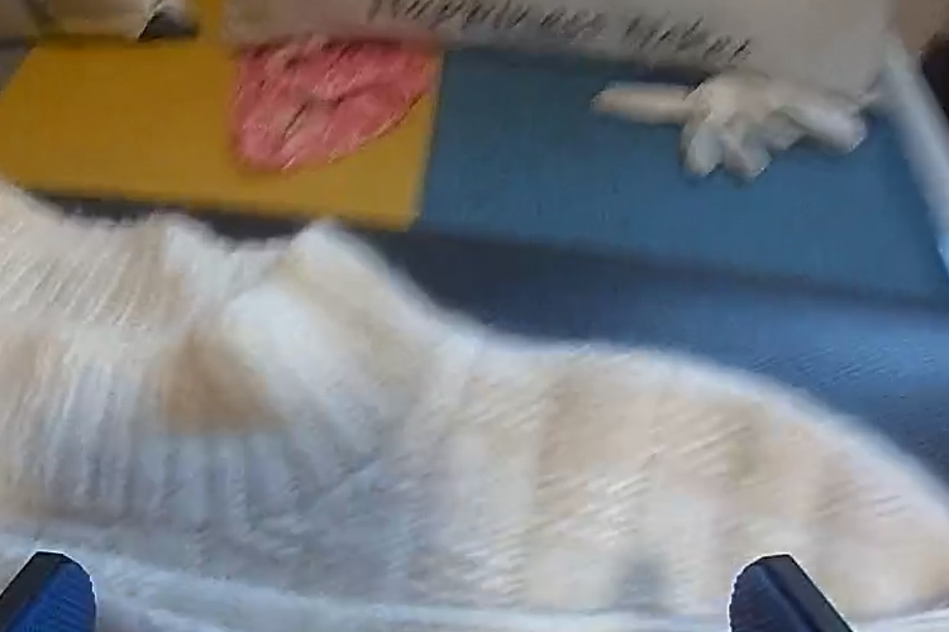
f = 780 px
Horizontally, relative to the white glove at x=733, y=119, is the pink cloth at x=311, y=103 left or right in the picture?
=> Left
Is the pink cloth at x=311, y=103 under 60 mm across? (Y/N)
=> N
